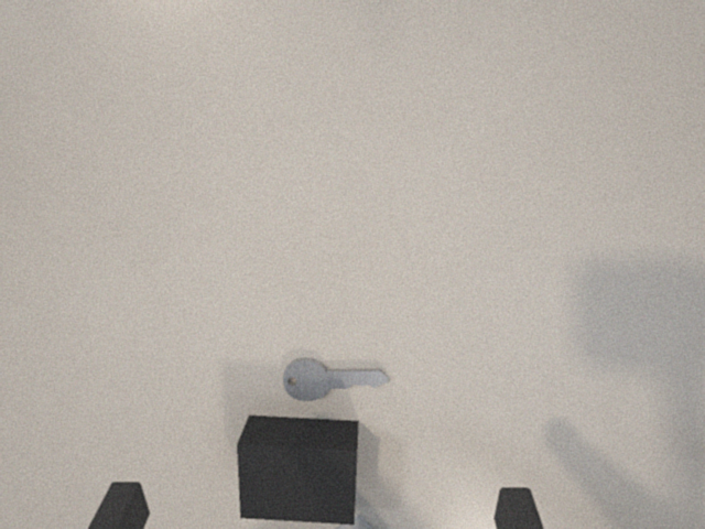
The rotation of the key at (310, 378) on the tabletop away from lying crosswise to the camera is 2°.
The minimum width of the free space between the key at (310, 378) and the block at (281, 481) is 10 millimeters.
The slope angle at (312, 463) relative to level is 0°.
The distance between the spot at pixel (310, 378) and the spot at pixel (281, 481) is 41 millimeters.
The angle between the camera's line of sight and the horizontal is 72°.
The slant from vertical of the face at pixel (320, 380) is 90°.
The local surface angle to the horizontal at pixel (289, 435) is 90°.
